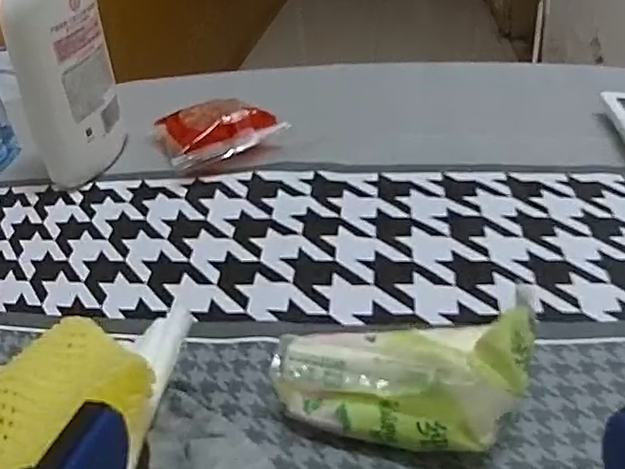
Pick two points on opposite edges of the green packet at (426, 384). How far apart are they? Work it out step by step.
Physical span ≈ 8.1 cm
Endpoints: (289, 414), (529, 363)
Span in pixels = sqrt((529 - 289)^2 + (414 - 363)^2) = 245 px
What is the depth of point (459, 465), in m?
0.183
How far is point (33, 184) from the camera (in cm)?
34.6
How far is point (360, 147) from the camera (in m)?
0.350
